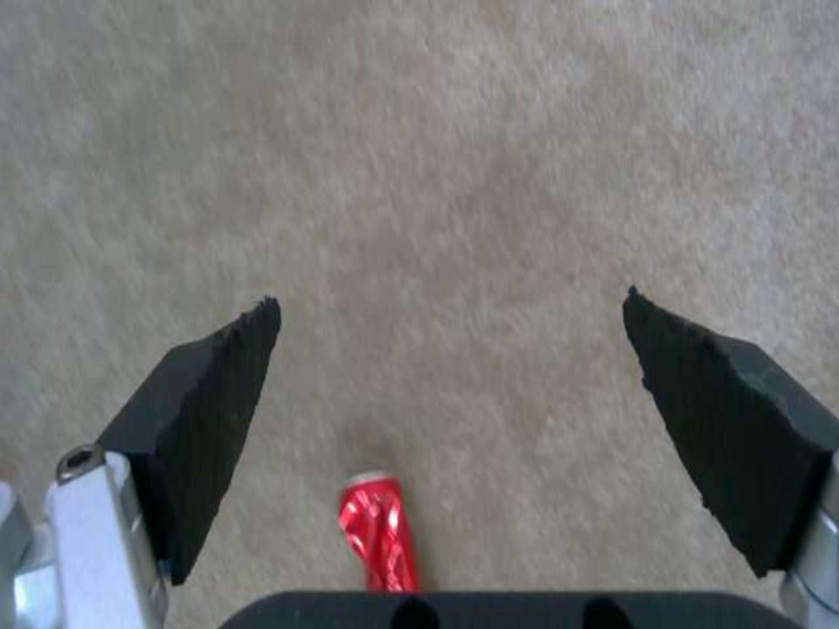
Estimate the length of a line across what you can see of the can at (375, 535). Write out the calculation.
Actual span ≈ 5.0 cm
Edges: (347, 542), (409, 528)
Span in the image = √((409 - 347)² + (542 - 528)²) = 64 px
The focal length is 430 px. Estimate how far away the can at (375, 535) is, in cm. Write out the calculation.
Depth = focal length × actual span / span in the image = 430 × 5.0 / 64 = 33.6 cm
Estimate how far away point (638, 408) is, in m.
0.42
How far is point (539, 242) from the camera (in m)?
0.44
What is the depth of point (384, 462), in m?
0.40
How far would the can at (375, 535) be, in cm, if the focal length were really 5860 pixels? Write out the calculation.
Depth = focal length × actual span / span in the image = 5860 × 5.0 / 64 = 457.8 cm
